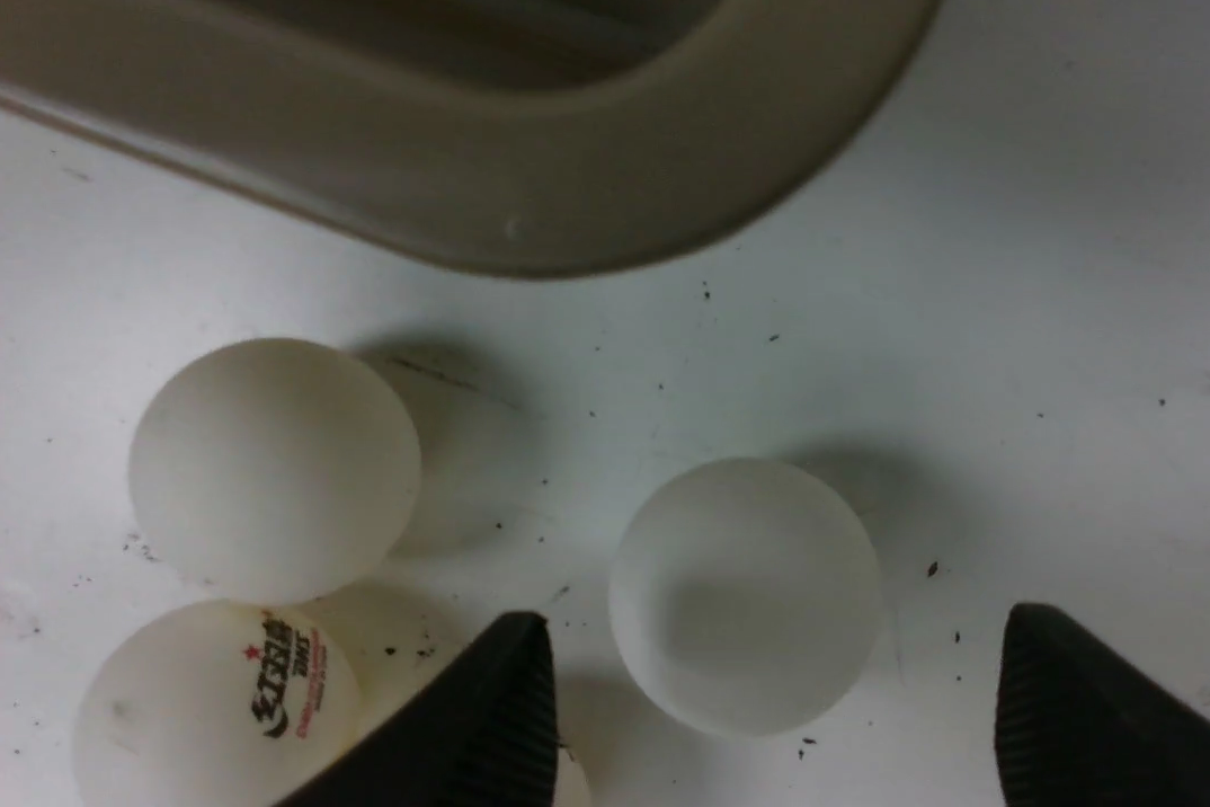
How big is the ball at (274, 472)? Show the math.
Actual size ≈ 3.8 cm
Opposite edges: (274, 339), (274, 603)
Size in the image = 603 - 339 = 264 px
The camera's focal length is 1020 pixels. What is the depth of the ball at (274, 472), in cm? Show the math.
Distance = focal length × actual size / size in the image = 1020 × 3.8 / 264 = 14.7 cm
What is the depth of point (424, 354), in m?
0.174
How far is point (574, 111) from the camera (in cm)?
8.0
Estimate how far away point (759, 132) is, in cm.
7.8
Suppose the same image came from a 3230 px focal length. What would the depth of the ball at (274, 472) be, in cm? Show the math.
Distance = focal length × actual size / size in the image = 3230 × 3.8 / 264 = 46.5 cm
